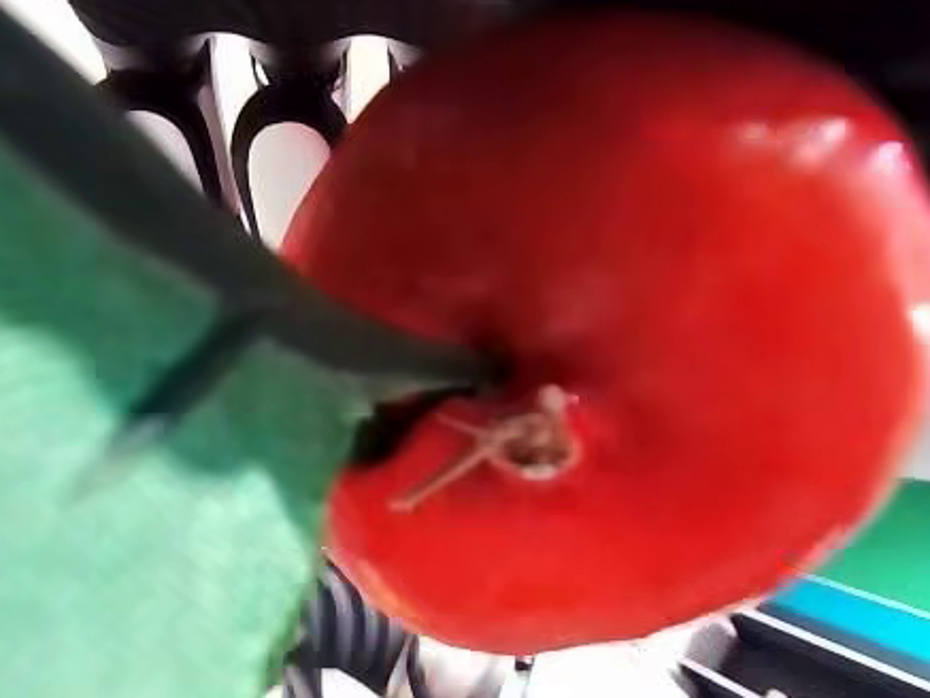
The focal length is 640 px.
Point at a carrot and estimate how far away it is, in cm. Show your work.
Position in the image: (645, 294)
Endpoints: (581, 18), (669, 627)
Size in the image = √((669 - 581)² + (627 - 18)²) = 615 px
Actual size ≈ 5.8 cm
Distance from the camera = focal length × actual size / size in the image = 640 × 5.8 / 615 = 6.0 cm
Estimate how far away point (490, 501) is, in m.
0.07
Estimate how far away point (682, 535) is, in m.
0.06
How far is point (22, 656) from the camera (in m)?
0.05
